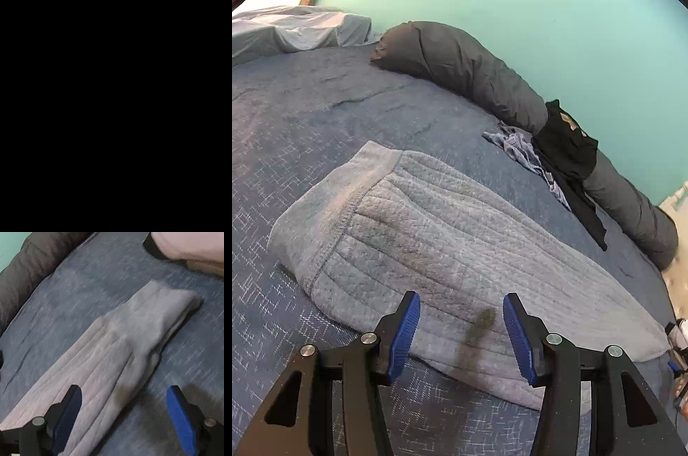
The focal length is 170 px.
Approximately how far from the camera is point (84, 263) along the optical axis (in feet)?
1.431

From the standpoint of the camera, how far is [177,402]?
0.091 metres

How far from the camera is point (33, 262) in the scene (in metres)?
0.544

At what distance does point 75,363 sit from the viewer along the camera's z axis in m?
0.200

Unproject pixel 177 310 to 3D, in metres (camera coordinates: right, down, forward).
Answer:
(0.064, -0.033, 0.155)

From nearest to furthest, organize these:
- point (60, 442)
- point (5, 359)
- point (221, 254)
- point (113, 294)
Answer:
point (60, 442), point (221, 254), point (113, 294), point (5, 359)

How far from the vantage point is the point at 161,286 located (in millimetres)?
187

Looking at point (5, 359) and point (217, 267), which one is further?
point (5, 359)

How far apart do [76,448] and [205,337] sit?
17.0 cm

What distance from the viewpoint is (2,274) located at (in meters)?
0.614

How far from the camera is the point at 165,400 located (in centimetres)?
13.9

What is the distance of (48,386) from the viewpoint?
212 millimetres

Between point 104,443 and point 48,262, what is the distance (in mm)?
613

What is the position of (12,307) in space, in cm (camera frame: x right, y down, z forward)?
(-40.2, -14.6, 58.6)

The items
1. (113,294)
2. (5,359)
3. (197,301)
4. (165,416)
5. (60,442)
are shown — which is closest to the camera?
(60,442)

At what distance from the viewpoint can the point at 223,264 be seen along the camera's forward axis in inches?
5.28

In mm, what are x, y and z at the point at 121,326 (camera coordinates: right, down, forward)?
(10, -20, 186)

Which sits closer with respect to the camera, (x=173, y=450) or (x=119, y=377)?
(x=173, y=450)

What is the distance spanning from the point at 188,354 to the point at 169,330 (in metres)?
0.032

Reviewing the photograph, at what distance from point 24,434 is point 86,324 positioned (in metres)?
0.220

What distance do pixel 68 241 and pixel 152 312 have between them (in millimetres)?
535

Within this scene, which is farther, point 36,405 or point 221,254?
point 36,405

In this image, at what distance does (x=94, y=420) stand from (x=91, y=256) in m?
0.426
